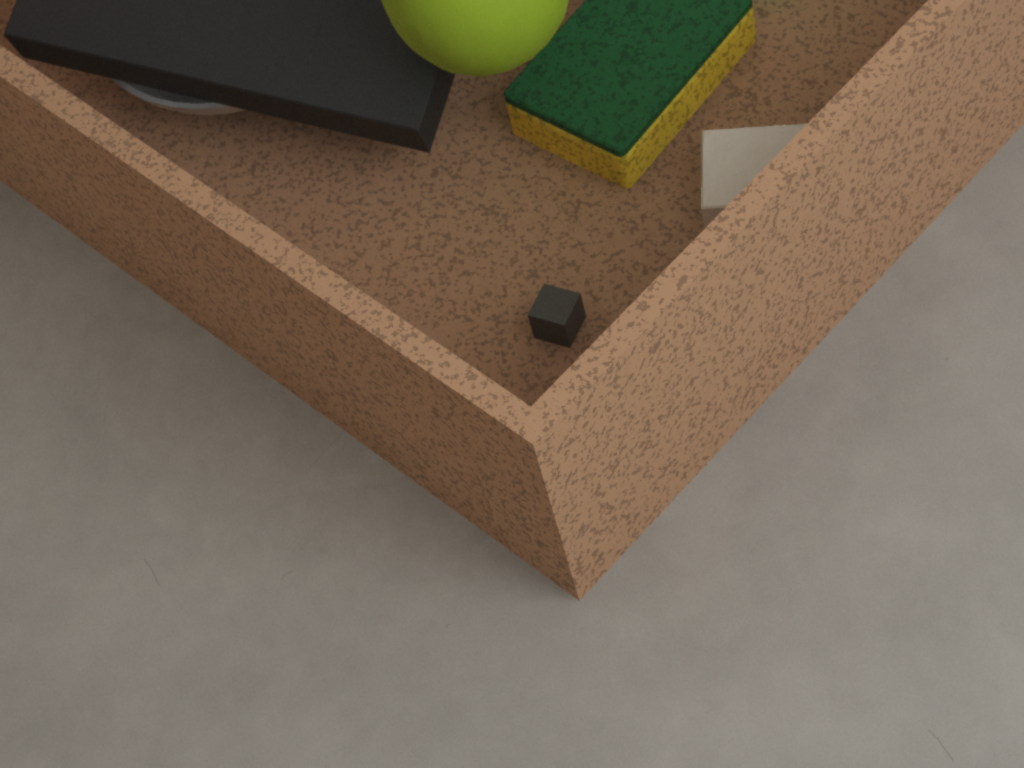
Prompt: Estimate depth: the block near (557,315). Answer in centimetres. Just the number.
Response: 100.4

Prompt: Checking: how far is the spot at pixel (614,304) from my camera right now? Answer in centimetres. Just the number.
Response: 102.4

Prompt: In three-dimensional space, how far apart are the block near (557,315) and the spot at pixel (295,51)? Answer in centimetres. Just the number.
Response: 17.4

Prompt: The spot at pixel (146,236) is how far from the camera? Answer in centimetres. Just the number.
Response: 101.5

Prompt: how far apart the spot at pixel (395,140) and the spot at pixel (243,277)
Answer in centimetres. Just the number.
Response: 13.1

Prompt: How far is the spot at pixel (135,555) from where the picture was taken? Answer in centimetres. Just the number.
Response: 99.6

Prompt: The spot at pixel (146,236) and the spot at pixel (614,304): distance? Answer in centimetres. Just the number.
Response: 20.5

